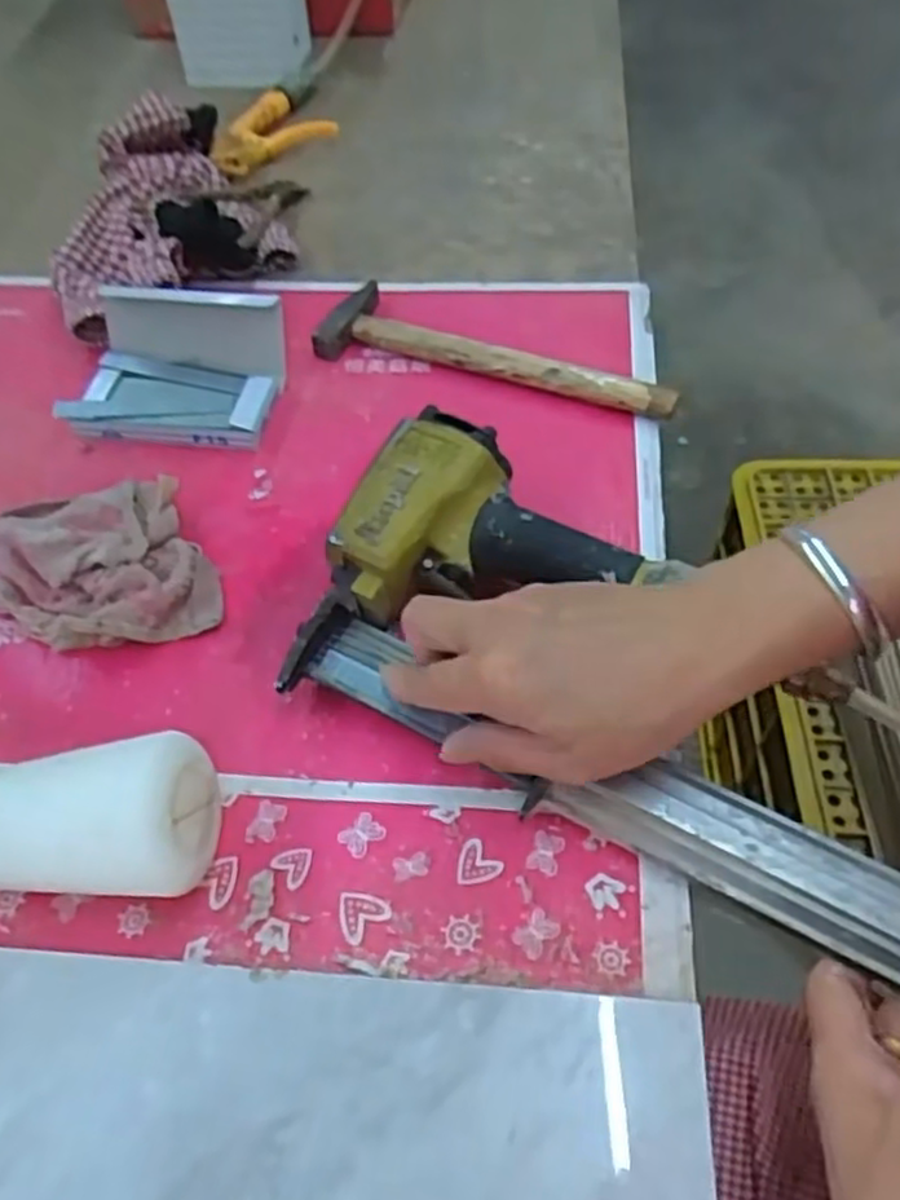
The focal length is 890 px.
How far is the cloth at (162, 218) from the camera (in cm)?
67.3
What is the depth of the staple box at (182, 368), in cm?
57.4
